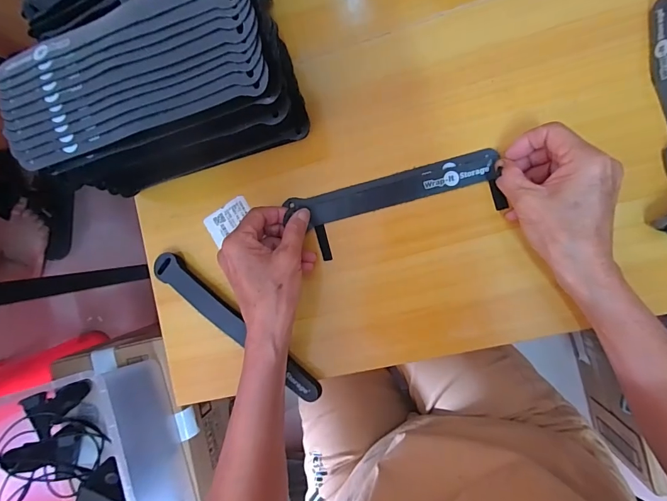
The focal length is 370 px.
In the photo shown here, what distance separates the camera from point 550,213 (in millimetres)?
267

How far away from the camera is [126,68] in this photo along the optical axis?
24.8 cm

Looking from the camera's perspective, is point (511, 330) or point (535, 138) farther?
point (511, 330)

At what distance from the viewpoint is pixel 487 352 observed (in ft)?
1.32

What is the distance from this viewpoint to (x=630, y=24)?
0.31 meters

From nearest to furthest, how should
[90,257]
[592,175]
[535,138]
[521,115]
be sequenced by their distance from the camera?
[592,175] < [535,138] < [521,115] < [90,257]

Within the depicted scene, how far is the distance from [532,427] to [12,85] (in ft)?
1.76

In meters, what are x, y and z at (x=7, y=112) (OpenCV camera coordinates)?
(-0.236, -0.100, 0.259)

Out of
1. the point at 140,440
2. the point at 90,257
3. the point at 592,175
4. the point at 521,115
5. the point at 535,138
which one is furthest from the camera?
the point at 90,257

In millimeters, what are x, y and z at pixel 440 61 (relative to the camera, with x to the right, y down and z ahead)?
(97, -172, 329)

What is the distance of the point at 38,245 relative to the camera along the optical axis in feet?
3.21

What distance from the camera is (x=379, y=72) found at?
34.2 centimetres

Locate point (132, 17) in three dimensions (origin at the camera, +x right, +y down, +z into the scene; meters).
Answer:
(-0.137, -0.159, 0.241)

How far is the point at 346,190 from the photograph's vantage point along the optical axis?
0.34 m

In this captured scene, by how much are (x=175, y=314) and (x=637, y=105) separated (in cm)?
46.5

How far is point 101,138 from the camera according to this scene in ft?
0.86

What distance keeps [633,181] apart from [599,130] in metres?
0.05

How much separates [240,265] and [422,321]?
0.555 feet

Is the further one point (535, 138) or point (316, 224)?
point (316, 224)

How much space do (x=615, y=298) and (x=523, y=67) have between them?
0.663ft

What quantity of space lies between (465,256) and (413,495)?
196 mm

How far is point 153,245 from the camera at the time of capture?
382 millimetres
